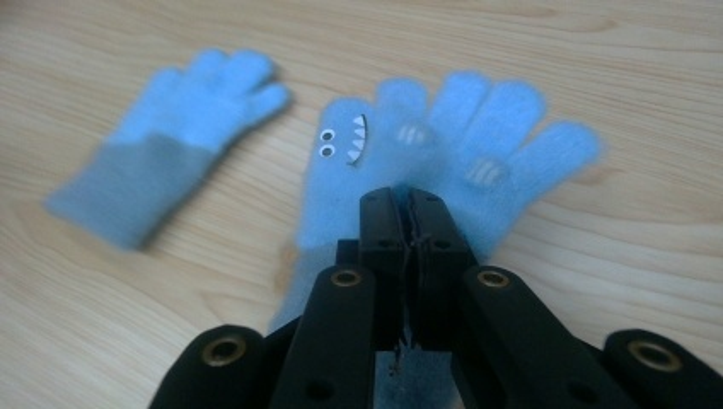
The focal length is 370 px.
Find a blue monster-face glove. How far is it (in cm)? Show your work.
Location: (200, 106)
Opposite edges: (80, 226), (258, 52)
Span in pixels = sqrt((258 - 80)**2 + (226 - 52)**2) = 249 px
Real span ~ 13.0 cm
Depth = focal length * real span / span in pixels = 370 * 13.0 / 249 = 19.3 cm
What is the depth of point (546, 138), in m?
0.18
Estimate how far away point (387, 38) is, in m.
0.22
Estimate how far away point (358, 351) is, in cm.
5.4
